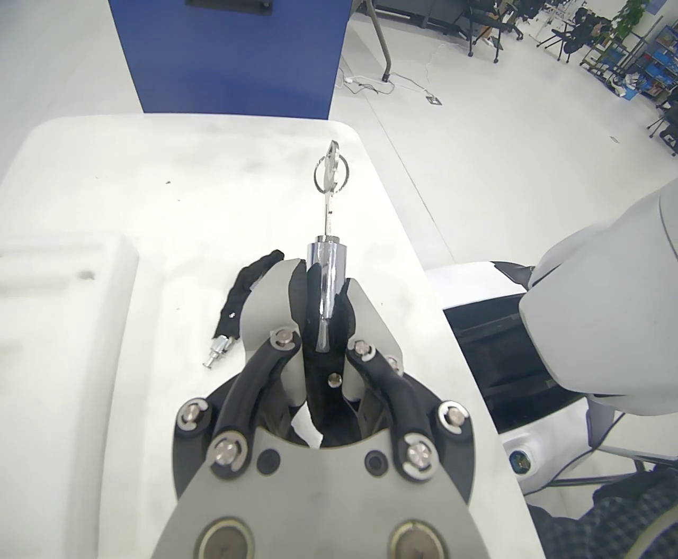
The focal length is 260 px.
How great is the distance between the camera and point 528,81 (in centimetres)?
304.6

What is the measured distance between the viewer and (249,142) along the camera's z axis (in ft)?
1.49

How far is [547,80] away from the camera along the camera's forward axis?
10.906ft

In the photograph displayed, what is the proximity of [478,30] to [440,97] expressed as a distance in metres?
2.59

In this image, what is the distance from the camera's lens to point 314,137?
500mm

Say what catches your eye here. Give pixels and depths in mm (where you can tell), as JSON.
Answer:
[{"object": "table", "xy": [159, 186], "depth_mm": 369}, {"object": "lock", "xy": [327, 263], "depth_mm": 117}, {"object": "key", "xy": [331, 174]}]

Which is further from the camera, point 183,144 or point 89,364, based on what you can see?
point 183,144

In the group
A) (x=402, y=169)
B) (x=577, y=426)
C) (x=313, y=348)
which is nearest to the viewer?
(x=313, y=348)

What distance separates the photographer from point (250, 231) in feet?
1.18

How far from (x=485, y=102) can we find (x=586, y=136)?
1398mm

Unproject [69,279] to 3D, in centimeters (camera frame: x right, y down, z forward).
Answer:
(-26.7, -0.5, 24.9)

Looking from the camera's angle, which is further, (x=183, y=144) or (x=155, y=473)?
(x=183, y=144)

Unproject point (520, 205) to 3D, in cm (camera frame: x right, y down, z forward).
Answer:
(132.4, -53.3, 165.3)

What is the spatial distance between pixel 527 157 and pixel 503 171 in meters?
0.45

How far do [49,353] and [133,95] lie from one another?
1.88 metres

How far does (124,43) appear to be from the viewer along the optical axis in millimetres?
403

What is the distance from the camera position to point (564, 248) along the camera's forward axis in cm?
32.3

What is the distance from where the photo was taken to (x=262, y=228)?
36.6cm
